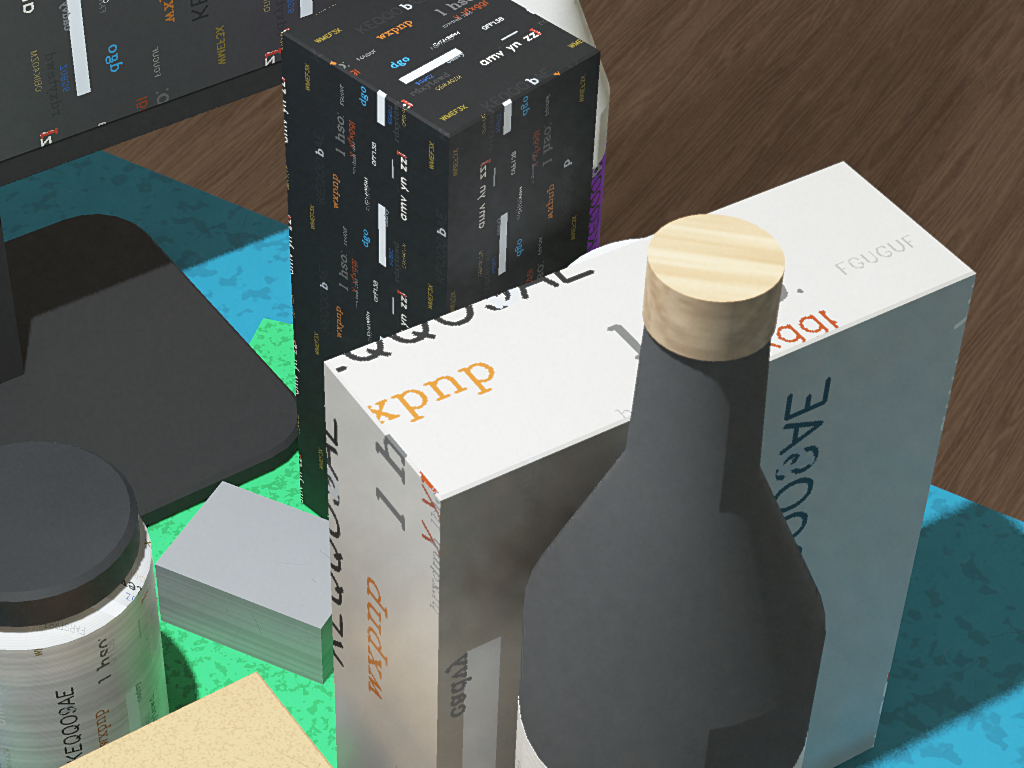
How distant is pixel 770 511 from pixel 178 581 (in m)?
0.31

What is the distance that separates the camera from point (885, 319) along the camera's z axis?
632mm

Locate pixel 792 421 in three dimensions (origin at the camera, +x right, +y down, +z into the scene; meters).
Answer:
(0.077, 0.010, 0.637)

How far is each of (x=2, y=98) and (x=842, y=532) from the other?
329 millimetres

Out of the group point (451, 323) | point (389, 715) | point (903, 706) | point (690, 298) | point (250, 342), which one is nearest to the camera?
point (690, 298)

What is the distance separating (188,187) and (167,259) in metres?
0.06

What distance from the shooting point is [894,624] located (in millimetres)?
741

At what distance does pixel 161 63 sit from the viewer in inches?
32.78

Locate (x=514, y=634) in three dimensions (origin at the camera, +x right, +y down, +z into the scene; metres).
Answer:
(0.001, 0.068, 0.625)

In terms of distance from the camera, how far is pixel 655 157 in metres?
2.47

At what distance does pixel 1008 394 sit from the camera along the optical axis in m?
2.21

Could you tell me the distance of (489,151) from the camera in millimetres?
702

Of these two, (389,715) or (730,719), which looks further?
(389,715)

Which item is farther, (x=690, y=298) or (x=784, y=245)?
(x=784, y=245)

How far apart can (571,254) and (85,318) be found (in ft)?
0.80

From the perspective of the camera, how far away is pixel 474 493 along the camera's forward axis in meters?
0.58

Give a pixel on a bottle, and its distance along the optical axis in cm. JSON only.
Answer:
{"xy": [680, 546], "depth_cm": 53.6}

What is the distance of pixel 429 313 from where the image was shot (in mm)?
737
